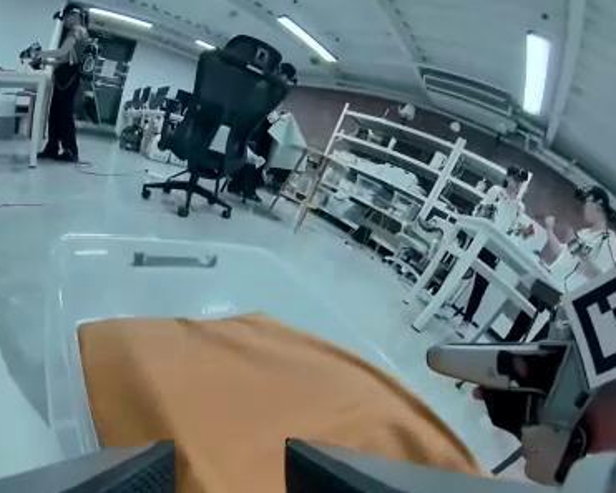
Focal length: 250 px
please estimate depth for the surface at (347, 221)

I'd say 4.209 m.

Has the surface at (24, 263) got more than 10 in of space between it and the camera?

yes

